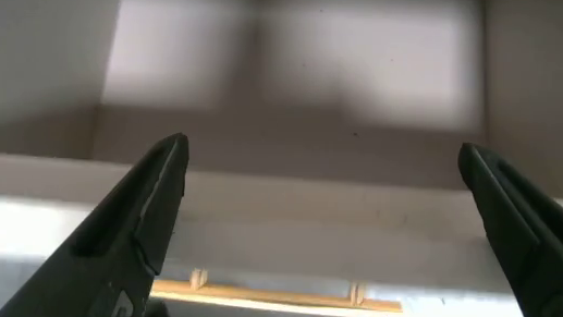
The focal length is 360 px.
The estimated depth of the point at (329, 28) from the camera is 320 mm.
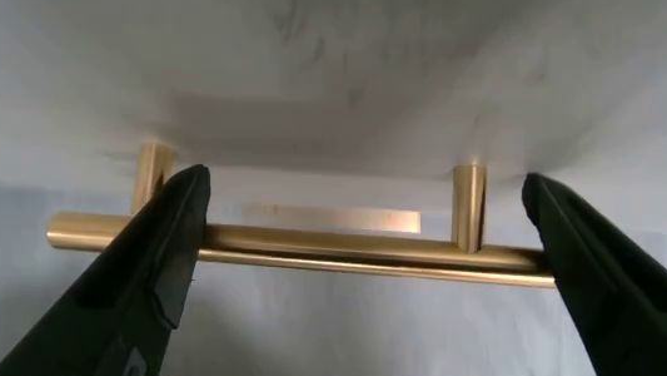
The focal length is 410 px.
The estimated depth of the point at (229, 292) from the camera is 494 mm.
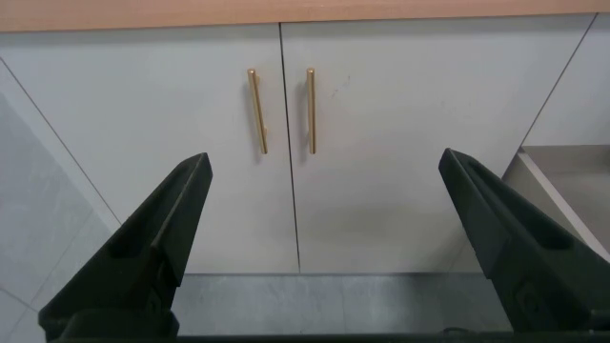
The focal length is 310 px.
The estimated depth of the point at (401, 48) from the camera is 405 mm.
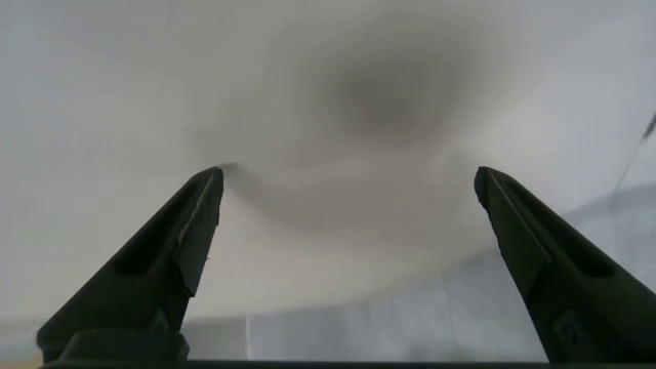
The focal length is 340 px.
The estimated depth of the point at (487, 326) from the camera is 572 mm.
